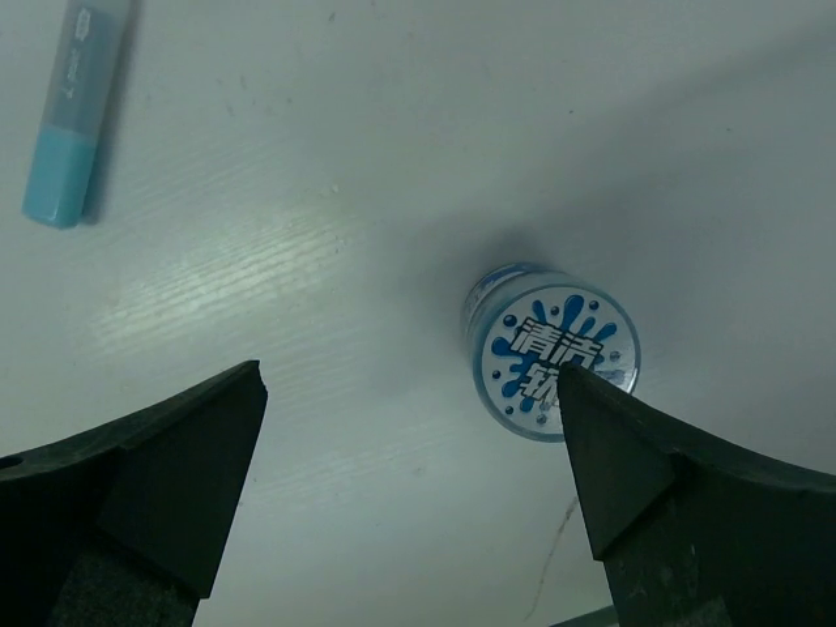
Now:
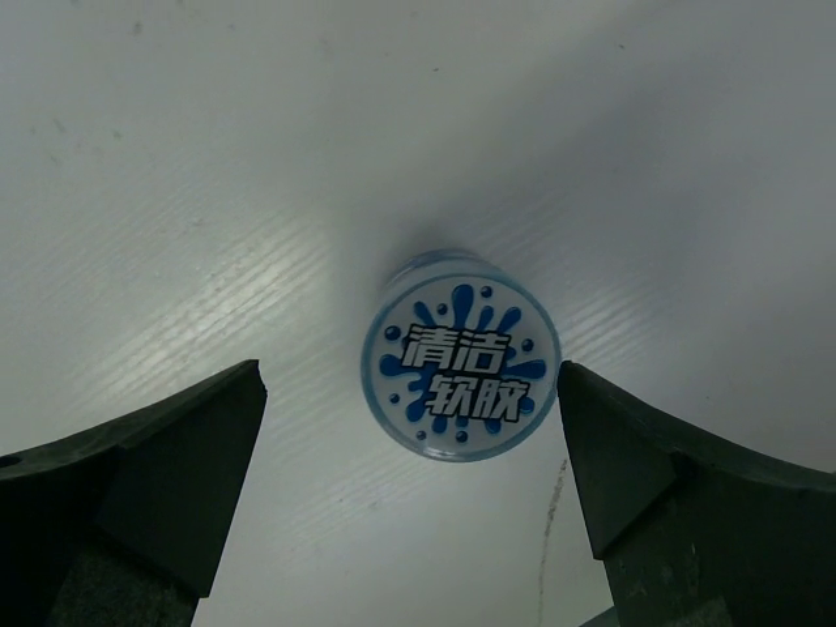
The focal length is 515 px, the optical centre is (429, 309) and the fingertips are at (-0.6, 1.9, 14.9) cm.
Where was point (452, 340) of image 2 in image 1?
[556, 338]
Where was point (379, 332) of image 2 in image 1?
[499, 317]
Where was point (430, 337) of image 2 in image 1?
[539, 331]
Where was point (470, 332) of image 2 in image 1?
[572, 335]
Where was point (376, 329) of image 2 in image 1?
[497, 315]
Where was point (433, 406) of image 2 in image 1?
[525, 388]
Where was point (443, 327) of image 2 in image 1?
[551, 325]
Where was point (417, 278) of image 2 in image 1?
[537, 281]
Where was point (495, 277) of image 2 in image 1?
[603, 295]
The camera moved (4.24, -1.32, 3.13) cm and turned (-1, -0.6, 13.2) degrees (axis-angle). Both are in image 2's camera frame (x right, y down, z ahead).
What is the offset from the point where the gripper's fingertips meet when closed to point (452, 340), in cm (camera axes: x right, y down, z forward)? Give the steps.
Match in image 1: (556, 338)
Lens distortion: small
Corrected for the turn = (556, 338) rotated by (1, 0.6, -13.2) degrees = (564, 299)
Disparity in x = 564 - 452 = 112 px
Pixels from centre = 564 - 429 = 135 px
Depth = (focal length × move right - pixels from centre × move ahead) / disparity = (515 × 4.24 - 135 × 3.13) / 112 = (2183.6 - 422.55) / 112 = 1761.05 / 112 = 15.7 cm
Right of the camera = (x - centre x) × depth / focal length = (452 - 429) × 15.7 / 515 = 0.7 cm
Down from the camera = (y - centre y) × depth / focal length = (340 - 309) × 15.7 / 515 = 0.9 cm
From the fingertips = (right, down, depth) - fingertips = (0.7, 0.9, 15.7) - (-0.6, 1.9, 14.9) = (1.3, -1.0, 0.8) cm
Would the fingertips close on that exact spot? maybe
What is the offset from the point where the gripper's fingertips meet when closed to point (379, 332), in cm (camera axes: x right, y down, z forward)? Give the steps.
Match in image 1: (499, 317)
Lens distortion: small
Corrected for the turn = (499, 317) rotated by (1, 0.6, -13.2) degrees = (503, 291)
Disparity in x = 503 - 379 = 124 px
Pixels from centre = 503 - 429 = 74 px
Depth = (focal length × move right - pixels from centre × move ahead) / disparity = (515 × 4.24 - 74 × 3.13) / 124 = (2183.6 - 231.62) / 124 = 1951.98 / 124 = 15.7 cm
Right of the camera = (x - centre x) × depth / focal length = (379 - 429) × 15.7 / 515 = -1.5 cm
Down from the camera = (y - centre y) × depth / focal length = (332 - 309) × 15.7 / 515 = 0.7 cm
From the fingertips = (right, down, depth) - fingertips = (-1.5, 0.7, 15.7) - (-0.6, 1.9, 14.9) = (-0.9, -1.2, 0.8) cm
Would the fingertips close on that exact spot? maybe
